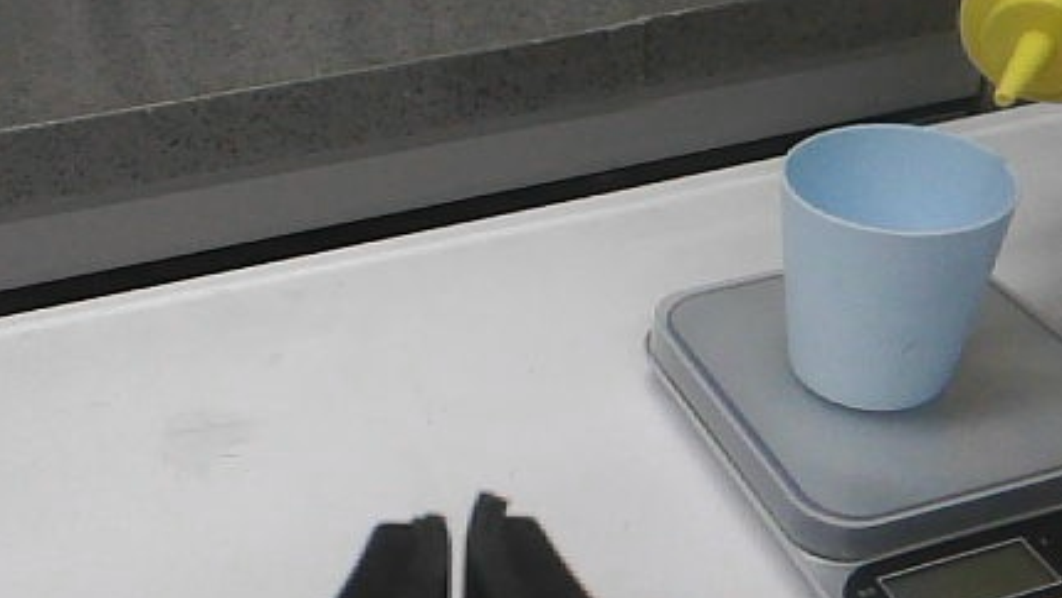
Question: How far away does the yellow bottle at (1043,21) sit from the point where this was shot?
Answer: The yellow bottle at (1043,21) sits about 40.4 cm away.

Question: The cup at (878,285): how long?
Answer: My estimate is 10.0 cm.

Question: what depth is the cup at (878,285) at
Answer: About 39.6 cm from the camera.

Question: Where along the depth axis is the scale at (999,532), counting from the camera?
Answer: That's 40.7 cm.

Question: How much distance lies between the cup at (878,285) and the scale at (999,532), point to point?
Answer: I get 9.4 cm.

